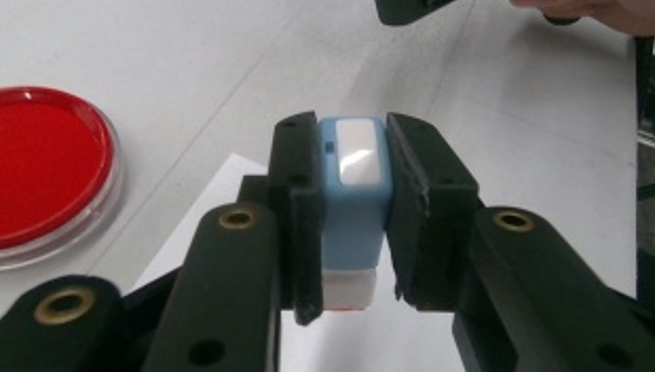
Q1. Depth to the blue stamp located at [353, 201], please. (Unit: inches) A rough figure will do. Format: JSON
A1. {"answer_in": 4}

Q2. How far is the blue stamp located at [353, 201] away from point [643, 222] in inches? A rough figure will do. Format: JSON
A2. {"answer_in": 50}

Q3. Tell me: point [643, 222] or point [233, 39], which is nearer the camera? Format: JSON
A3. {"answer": "point [233, 39]"}

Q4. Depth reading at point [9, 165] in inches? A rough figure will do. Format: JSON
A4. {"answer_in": 7}

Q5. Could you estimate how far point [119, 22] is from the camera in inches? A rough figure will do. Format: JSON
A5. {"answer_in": 10}

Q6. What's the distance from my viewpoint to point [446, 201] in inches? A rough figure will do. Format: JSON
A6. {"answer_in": 3}

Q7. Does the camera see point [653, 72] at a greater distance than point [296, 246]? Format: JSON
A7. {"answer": true}

